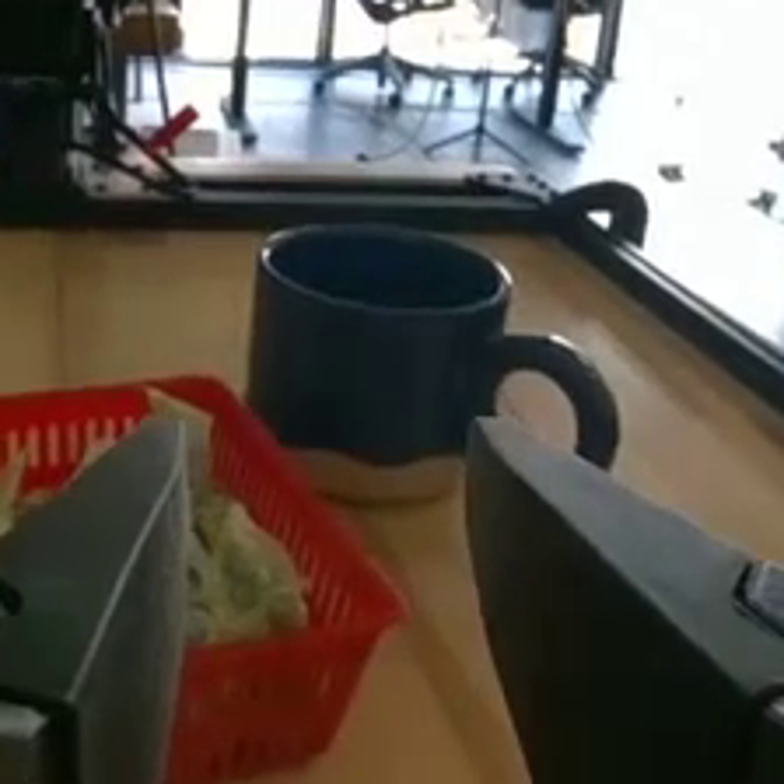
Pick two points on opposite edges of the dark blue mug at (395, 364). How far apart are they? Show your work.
True size ≈ 13.3 cm
Opposite edges: (250, 364), (589, 364)
Size in the image = 589 - 250 = 339 px
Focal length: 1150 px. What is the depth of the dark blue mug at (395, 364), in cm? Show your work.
Depth = focal length * true size / size in the image = 1150 * 13.3 / 339 = 45.1 cm
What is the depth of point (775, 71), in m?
4.58
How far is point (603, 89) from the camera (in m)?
4.73
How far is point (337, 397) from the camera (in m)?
0.44
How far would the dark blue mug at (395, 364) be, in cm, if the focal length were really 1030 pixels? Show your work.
Depth = focal length * true size / size in the image = 1030 * 13.3 / 339 = 40.4 cm
